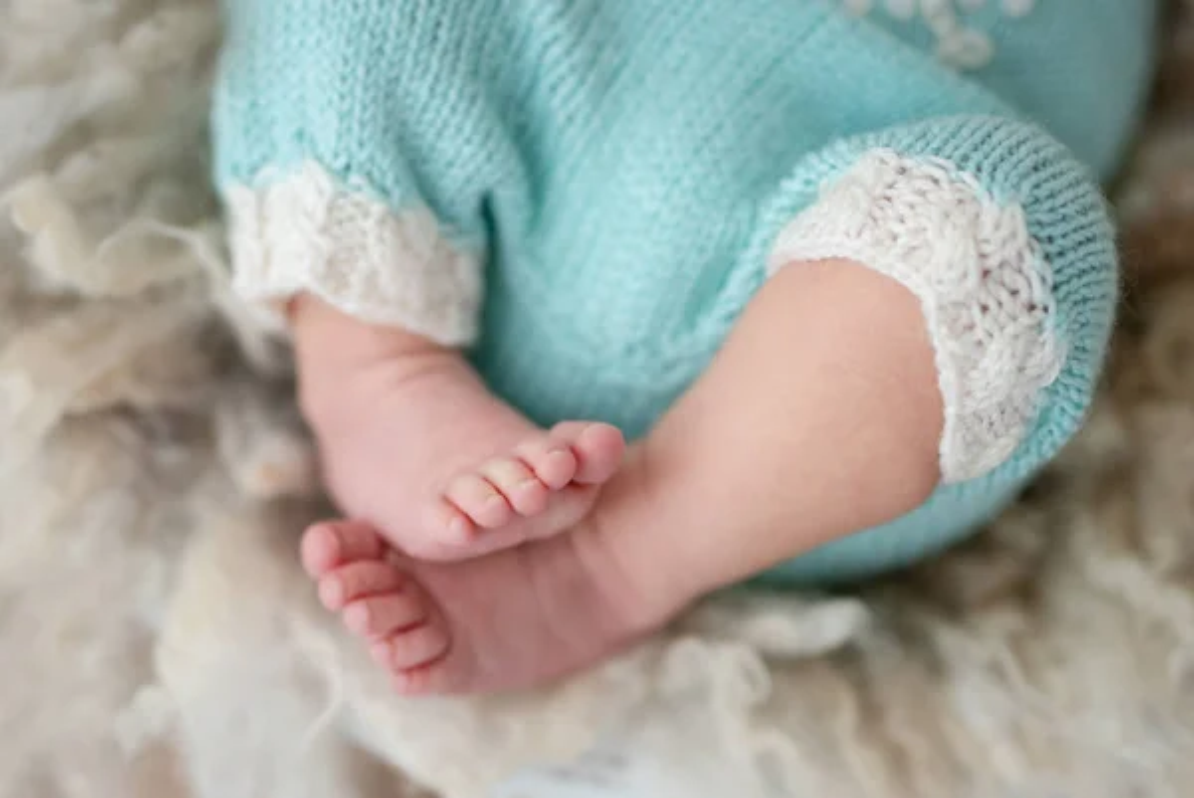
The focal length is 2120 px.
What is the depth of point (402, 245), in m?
0.46
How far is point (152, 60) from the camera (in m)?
0.50
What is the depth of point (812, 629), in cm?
47.7
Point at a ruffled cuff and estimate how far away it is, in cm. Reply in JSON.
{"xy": [952, 289], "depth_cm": 41.3}
